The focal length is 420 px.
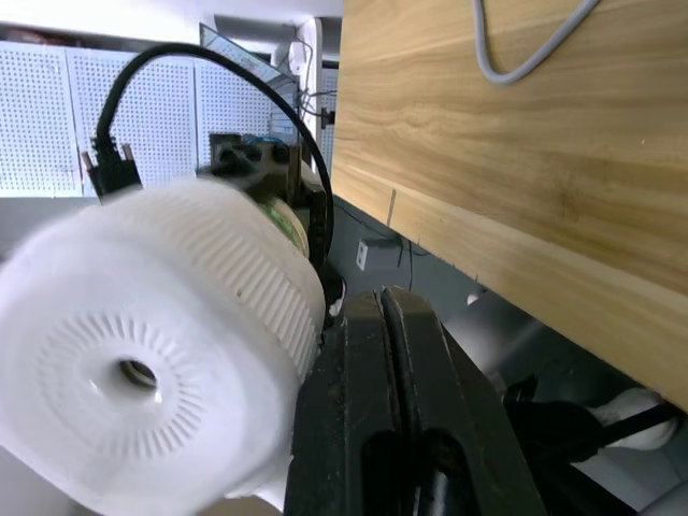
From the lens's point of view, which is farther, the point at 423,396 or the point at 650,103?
the point at 650,103

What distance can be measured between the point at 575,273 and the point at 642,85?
4.64 inches

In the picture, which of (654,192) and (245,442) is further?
(654,192)

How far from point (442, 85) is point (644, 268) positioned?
261 mm

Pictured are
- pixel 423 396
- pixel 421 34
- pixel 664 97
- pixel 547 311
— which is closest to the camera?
pixel 423 396

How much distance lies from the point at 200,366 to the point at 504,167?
0.325 metres

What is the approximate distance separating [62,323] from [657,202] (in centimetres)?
27.6

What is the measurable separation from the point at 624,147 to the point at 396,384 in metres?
0.256

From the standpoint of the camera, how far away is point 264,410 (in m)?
0.067

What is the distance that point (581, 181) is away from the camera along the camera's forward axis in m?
0.274

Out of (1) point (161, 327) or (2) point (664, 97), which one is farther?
(2) point (664, 97)

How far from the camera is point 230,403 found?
68 mm

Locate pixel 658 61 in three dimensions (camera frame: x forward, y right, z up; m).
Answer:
(0.230, 0.174, 0.107)

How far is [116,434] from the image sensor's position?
0.248ft

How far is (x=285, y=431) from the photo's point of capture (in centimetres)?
6.8

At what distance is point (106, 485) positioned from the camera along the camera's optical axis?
0.260ft

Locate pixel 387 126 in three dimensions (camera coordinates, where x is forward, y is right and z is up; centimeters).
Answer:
(53.5, 5.5, 16.4)

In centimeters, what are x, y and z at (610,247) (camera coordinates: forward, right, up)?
(25.4, 16.2, 0.4)

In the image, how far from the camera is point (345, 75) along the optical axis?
0.671 meters

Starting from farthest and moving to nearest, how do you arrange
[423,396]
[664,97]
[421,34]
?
[421,34] → [664,97] → [423,396]

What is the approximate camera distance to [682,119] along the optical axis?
0.220 metres

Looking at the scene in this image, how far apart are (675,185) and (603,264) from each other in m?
0.059

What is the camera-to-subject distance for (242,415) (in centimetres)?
6.8
